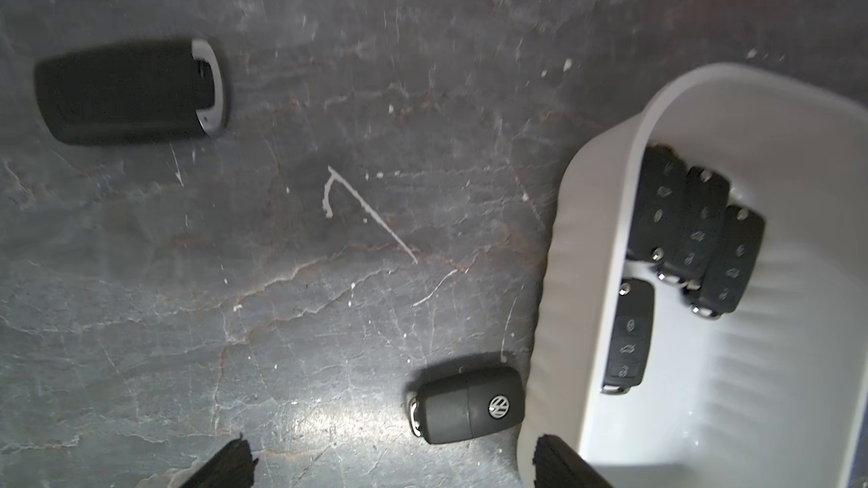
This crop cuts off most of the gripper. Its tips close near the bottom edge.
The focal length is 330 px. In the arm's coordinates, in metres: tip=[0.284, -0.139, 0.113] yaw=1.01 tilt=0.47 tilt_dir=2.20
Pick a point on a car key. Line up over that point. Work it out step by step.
Car key: pixel (467, 405)
Spot straight below the gripper: (362, 360)
Error right in the picture ≈ 0.057 m
Error up in the picture ≈ -0.022 m
Picture right, in the arm's axes = (cos(yaw), sin(yaw)) = (cos(1.01), sin(1.01)) = (0.532, 0.847)
Picture up, in the arm's axes = (-sin(yaw), cos(yaw)) = (-0.847, 0.532)
Move = error right × picture right + error up × picture up = 0.057 × (0.532, 0.847) + (-0.022) × (-0.847, 0.532) = (0.049, 0.037) m
Goal = tip + move = (0.284, -0.139) + (0.049, 0.037) = (0.333, -0.102) m
Length of the move = √(0.049² + 0.037²) = 0.061 m
Already lined up (within 0.02 m)? 0.061 ≥ 0.02, so no
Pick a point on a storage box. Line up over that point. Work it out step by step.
Storage box: pixel (567, 277)
Spot straight below the gripper: (362, 360)
Error right in the picture ≈ 0.105 m
Error up in the picture ≈ 0.046 m
Picture right, in the arm's axes = (cos(yaw), sin(yaw)) = (cos(1.01), sin(1.01)) = (0.532, 0.847)
Picture up, in the arm's axes = (-sin(yaw), cos(yaw)) = (-0.847, 0.532)
Move = error right × picture right + error up × picture up = 0.105 × (0.532, 0.847) + 0.046 × (-0.847, 0.532) = (0.017, 0.113) m
Goal = tip + move = (0.284, -0.139) + (0.017, 0.113) = (0.301, -0.026) m
Length of the move = √(0.017² + 0.113²) = 0.114 m
Already lined up (within 0.02 m)? 0.114 ≥ 0.02, so no
